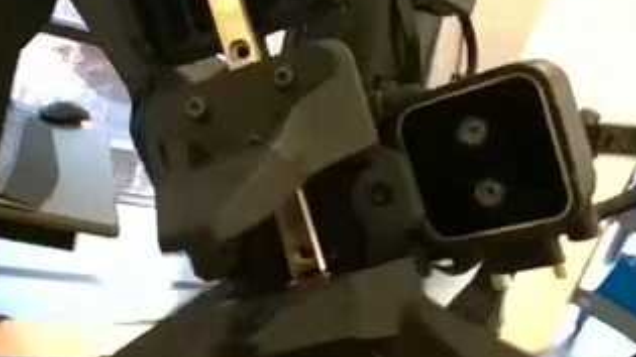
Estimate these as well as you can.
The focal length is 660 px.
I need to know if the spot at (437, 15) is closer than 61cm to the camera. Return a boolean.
True
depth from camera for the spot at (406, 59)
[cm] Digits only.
26.4
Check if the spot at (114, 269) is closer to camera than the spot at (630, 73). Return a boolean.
True
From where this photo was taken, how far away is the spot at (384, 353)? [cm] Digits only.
16.8
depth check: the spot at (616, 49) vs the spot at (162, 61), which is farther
spot at (616, 49)
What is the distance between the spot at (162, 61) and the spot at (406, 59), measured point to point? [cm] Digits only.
10.6
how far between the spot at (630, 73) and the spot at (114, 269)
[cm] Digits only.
266.8
